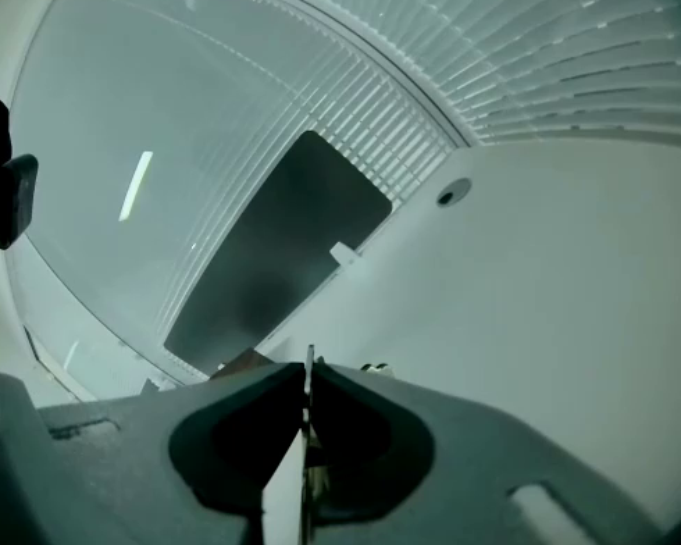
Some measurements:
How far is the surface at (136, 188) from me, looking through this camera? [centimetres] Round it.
36
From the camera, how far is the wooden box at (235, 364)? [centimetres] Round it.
38
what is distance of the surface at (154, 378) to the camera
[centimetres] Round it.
64
